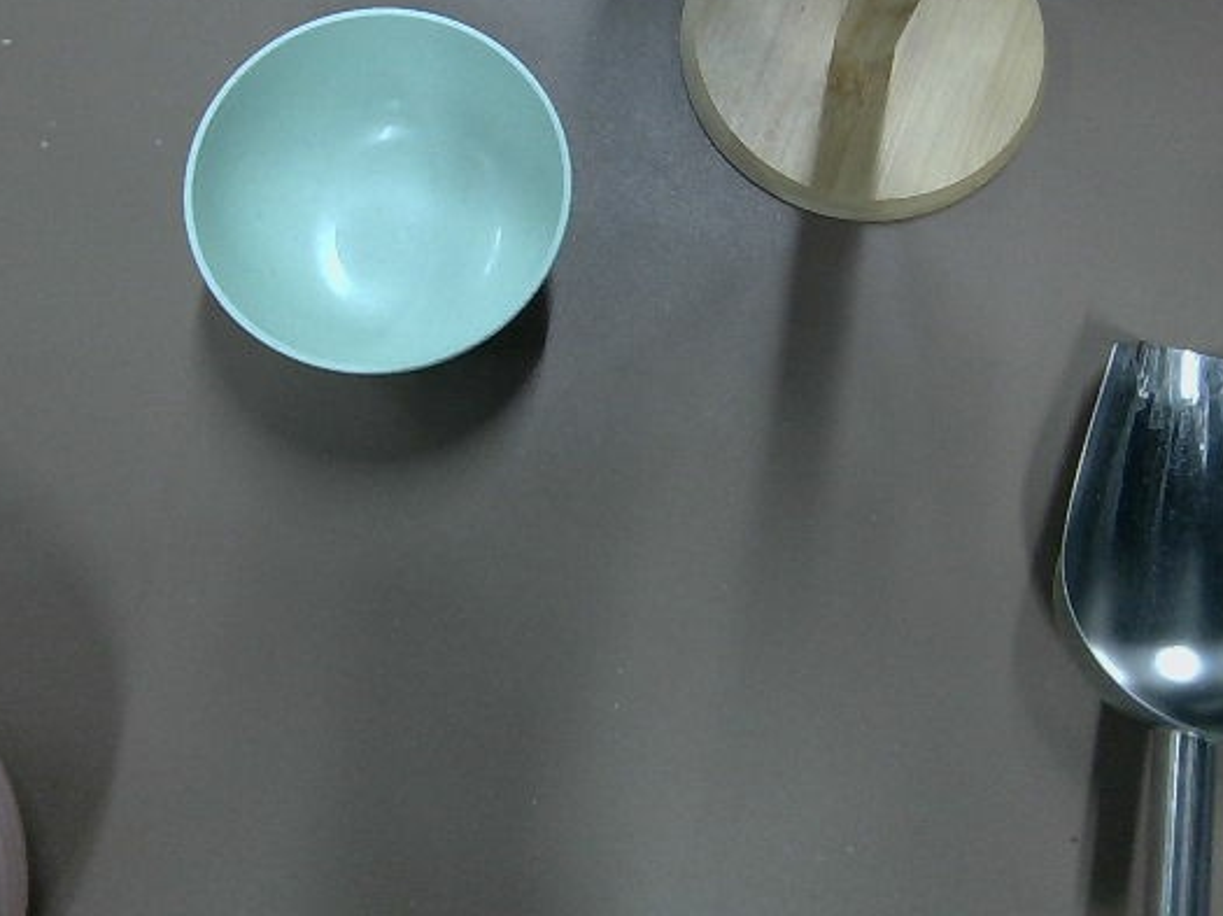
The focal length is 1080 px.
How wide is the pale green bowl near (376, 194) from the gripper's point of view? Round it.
13 centimetres
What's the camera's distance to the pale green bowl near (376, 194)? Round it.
42 centimetres
